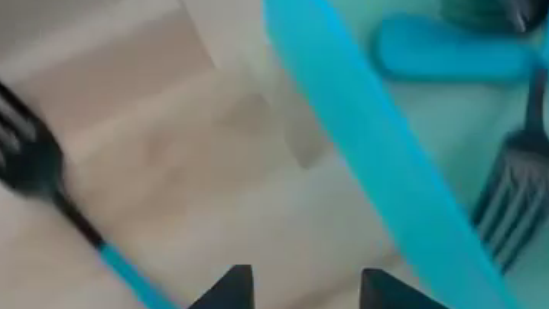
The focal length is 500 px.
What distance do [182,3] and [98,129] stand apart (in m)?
0.047

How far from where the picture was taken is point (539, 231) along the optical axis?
0.163 m

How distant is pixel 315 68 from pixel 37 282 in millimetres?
106

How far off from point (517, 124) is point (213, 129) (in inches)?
3.91

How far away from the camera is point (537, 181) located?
0.163m

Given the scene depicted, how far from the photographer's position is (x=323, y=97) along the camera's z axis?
0.155 meters

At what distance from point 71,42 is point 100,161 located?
38mm

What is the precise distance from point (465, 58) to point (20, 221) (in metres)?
0.147

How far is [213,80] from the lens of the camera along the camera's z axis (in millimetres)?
158

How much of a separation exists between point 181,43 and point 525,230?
126 millimetres

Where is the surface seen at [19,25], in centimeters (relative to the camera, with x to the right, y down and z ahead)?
(-7.8, -3.9, 15.2)

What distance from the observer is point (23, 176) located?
0.148 metres

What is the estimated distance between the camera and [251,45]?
0.160 meters

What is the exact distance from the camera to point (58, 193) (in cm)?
14.8

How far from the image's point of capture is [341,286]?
156mm

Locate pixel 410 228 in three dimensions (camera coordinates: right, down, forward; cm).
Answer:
(4.2, 2.3, 15.2)

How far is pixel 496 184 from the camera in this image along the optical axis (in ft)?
0.533

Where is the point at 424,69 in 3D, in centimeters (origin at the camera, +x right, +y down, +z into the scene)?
(4.7, -2.6, 15.9)
